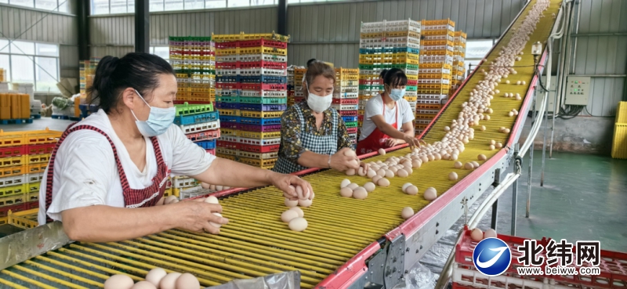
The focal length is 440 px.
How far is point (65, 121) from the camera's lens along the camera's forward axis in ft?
54.4

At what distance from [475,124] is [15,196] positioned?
4.81 metres

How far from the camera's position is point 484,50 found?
14383 millimetres

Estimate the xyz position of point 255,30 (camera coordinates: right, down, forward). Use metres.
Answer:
(-2.30, -4.57, 17.58)

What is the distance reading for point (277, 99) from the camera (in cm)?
736

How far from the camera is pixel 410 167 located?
3.01m

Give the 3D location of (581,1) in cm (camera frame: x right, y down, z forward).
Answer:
(687, -368, 1131)

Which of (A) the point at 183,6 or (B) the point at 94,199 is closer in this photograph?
(B) the point at 94,199

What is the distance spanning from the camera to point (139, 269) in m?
1.35

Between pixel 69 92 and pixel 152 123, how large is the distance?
2149 cm

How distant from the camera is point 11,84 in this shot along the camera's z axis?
18.4 meters

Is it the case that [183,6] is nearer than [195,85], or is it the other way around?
[195,85]

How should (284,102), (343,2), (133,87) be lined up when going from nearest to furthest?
(133,87) < (284,102) < (343,2)

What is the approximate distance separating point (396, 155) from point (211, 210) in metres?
2.45

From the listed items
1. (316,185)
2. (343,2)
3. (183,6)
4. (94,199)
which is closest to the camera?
(94,199)

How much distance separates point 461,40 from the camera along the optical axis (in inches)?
406

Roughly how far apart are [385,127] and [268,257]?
3.22m

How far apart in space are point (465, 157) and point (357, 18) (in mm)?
13006

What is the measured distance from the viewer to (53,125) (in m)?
14.0

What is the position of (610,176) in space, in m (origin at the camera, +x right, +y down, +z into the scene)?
(6.05, 0.65, 8.95)

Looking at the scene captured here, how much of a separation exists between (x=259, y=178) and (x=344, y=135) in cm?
134

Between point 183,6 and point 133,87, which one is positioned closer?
point 133,87

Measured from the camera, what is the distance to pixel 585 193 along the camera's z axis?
719 centimetres
